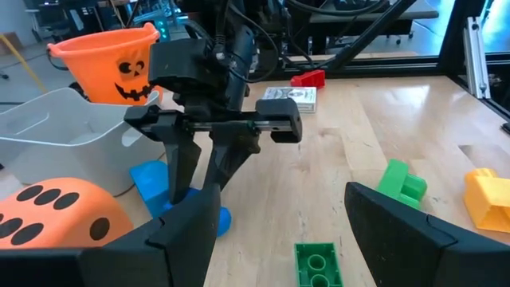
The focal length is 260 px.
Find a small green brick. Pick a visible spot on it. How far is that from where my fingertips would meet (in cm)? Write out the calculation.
Where the fingertips would meet: at (280, 191), depth ≈ 11.0 cm
Small green brick: at (317, 270), depth ≈ 18.5 cm
Ahead = object depth − fingertip depth = 18.5 − 11.0 = 7.5 cm
Right of the fingertips ≈ 3.4 cm
Down from the fingertips ≈ 7.1 cm
Straight-line distance = √(ahead² + right² + down²) = √(7.5² + 3.4² + 7.1²) = 10.9 cm
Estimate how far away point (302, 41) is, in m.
0.86
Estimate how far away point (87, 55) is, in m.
0.36
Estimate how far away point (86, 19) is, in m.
3.57
